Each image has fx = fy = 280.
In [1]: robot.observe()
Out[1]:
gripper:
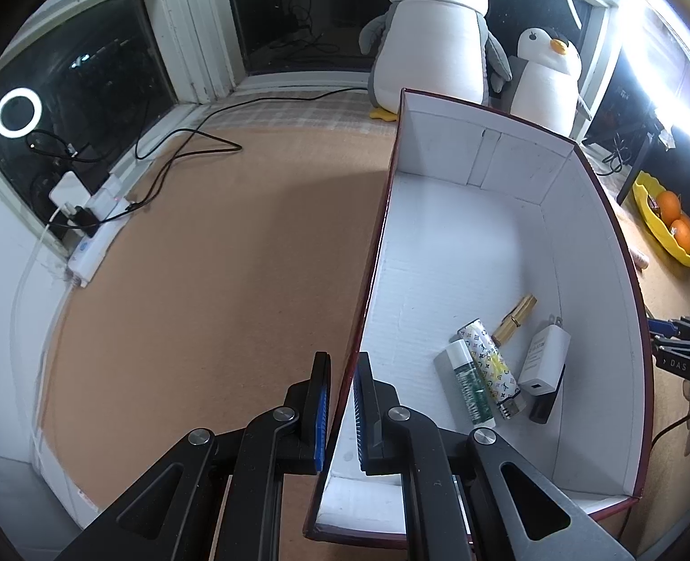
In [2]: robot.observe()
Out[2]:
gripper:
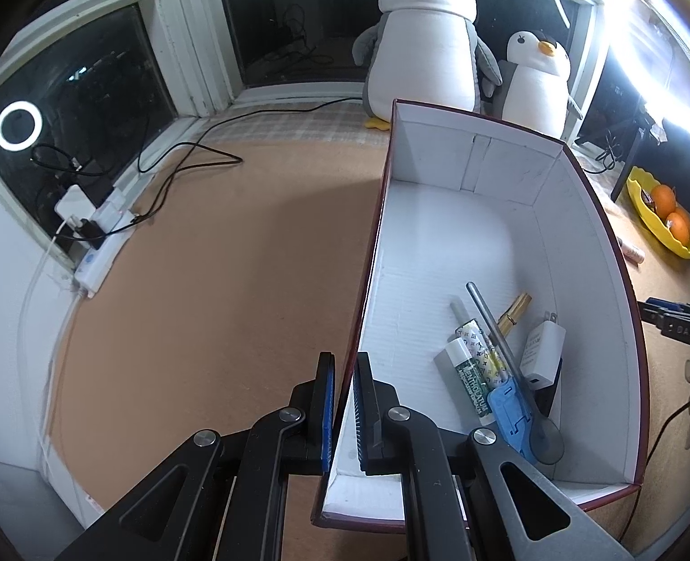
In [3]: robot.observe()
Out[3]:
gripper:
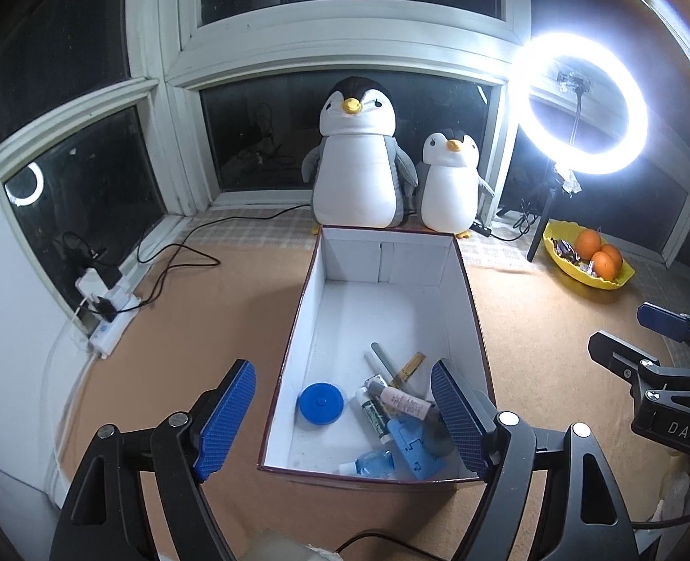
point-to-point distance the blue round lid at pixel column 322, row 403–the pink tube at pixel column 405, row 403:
9.1 cm
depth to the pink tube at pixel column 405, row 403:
26.4 cm
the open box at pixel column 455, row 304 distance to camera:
33.5 cm
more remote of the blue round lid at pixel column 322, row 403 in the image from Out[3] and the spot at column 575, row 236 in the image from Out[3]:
The spot at column 575, row 236 in the image from Out[3]
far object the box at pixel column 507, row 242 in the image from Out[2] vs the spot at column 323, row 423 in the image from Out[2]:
The box at pixel column 507, row 242 in the image from Out[2]
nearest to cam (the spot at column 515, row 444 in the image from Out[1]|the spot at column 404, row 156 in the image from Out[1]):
The spot at column 515, row 444 in the image from Out[1]
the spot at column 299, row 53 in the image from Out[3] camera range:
36.9 cm
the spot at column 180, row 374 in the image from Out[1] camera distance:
19.2 cm
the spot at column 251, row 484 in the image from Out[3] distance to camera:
22.4 cm
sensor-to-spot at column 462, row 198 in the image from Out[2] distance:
28.5 cm
